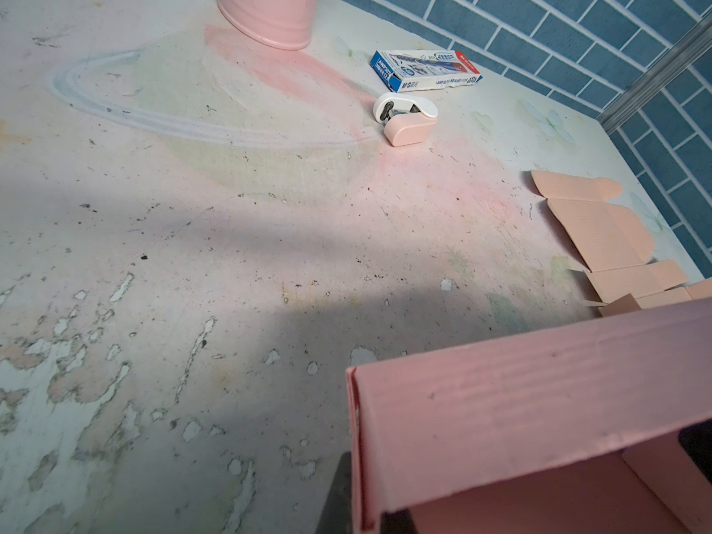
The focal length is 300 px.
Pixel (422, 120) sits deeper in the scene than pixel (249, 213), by 10.2 cm.
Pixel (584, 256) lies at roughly 34.6 cm from the camera.
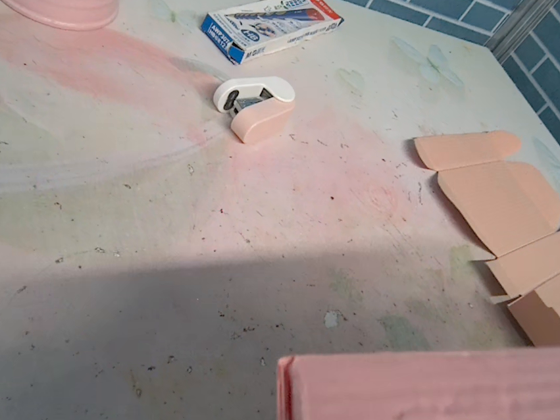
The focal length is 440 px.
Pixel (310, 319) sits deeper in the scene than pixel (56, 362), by 7.8 cm.
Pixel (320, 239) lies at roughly 33.6 cm from the camera.
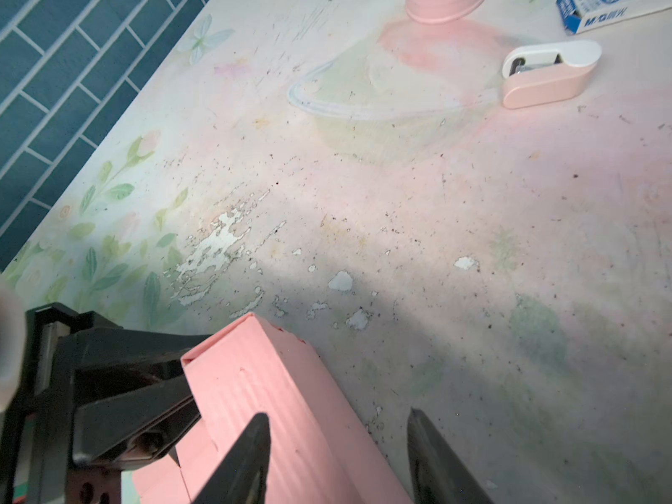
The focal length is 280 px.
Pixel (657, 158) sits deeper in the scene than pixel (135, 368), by 7.2 cm.
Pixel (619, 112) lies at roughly 23.5 cm from the camera.
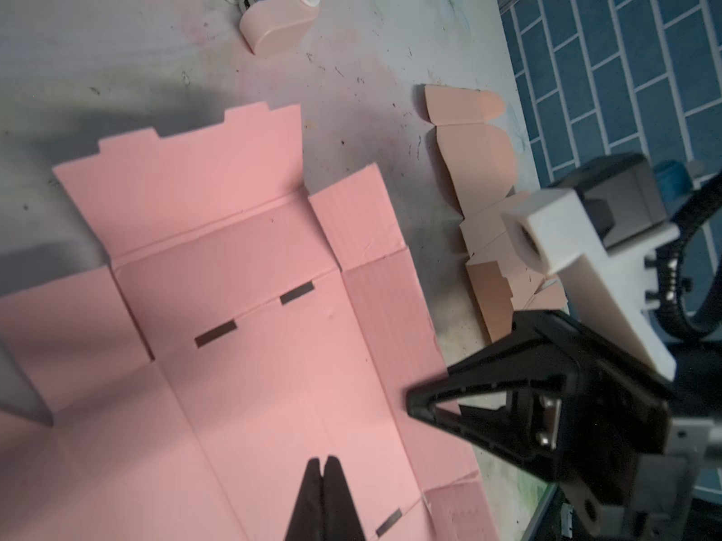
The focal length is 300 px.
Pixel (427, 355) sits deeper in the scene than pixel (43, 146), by 6.0 cm.
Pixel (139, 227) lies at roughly 12.0 cm from the camera.
